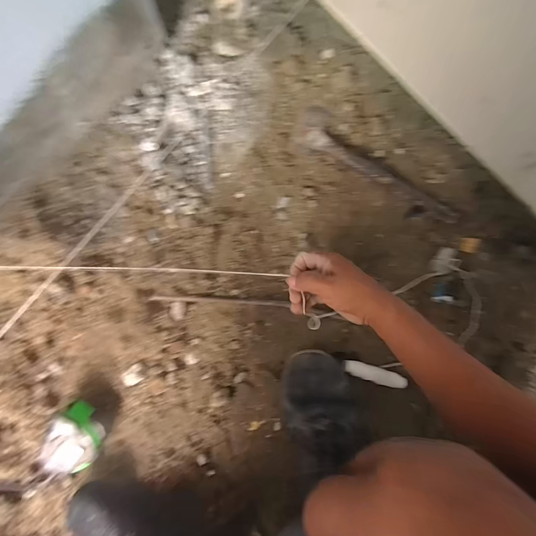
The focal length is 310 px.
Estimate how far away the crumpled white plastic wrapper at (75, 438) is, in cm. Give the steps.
Endpoints: (87, 402), (55, 475)
Real size: about 11.7 cm
Size in pixels = sqrt((87 - 55)^2 + (475 - 402)^2) = 80 px
Distance from the camera = focal length * real size / size in pixels = 310 * 11.7 / 80 = 45.3 cm
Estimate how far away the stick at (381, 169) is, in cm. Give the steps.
Endpoints: (306, 132), (459, 215)
Real size: about 26.5 cm
Size in pixels = sqrt((459 - 306)^2 + (215 - 132)^2) = 174 px
Distance from the camera = focal length * real size / size in pixels = 310 * 26.5 / 174 = 47.2 cm
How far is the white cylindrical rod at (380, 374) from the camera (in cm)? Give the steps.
Endpoints: (344, 364), (407, 385)
Real size: about 10.6 cm
Size in pixels = sqrt((407 - 344)^2 + (385 - 364)^2) = 66 px
Distance from the camera = focal length * real size / size in pixels = 310 * 10.6 / 66 = 49.8 cm
